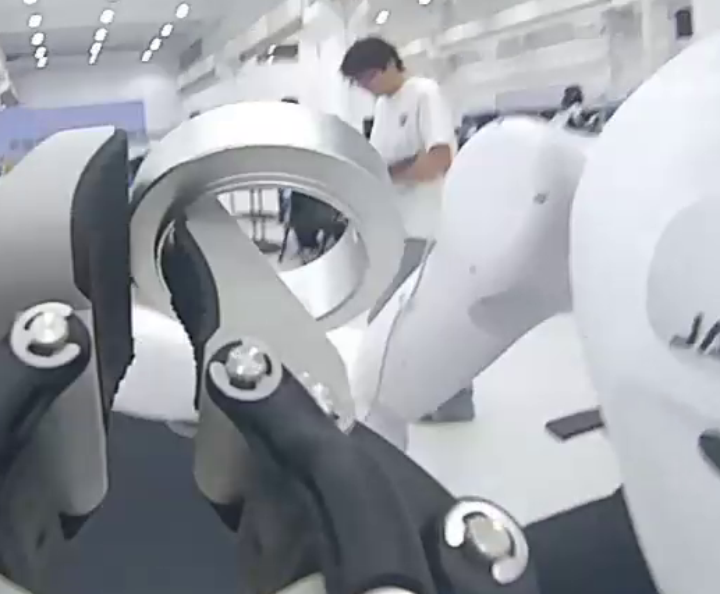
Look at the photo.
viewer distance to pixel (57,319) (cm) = 8.2
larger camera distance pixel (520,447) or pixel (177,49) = pixel (177,49)
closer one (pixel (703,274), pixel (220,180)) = pixel (220,180)
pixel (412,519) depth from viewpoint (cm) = 8.7
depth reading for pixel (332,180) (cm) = 12.5
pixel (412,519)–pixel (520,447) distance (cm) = 286.1
